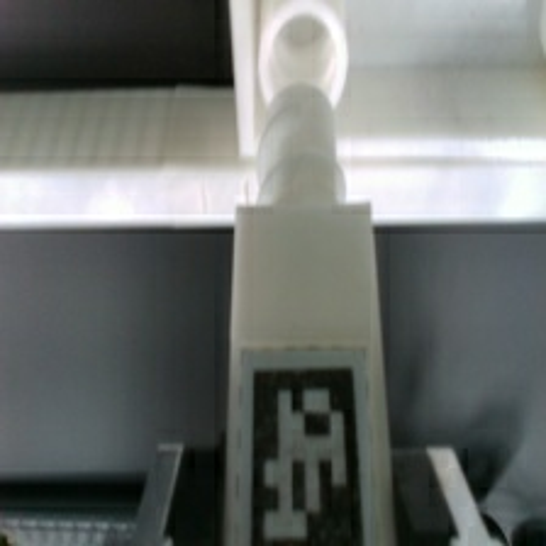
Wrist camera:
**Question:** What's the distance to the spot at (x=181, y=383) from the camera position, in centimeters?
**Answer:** 32.0 centimeters

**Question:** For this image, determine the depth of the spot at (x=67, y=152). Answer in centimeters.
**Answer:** 17.3 centimeters

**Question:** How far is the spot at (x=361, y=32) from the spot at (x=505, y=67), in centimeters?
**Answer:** 6.6 centimeters

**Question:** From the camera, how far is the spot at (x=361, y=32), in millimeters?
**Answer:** 168 millimeters

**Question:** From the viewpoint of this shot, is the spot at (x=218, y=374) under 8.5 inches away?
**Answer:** no

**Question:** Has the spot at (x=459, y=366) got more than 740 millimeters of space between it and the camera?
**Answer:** no

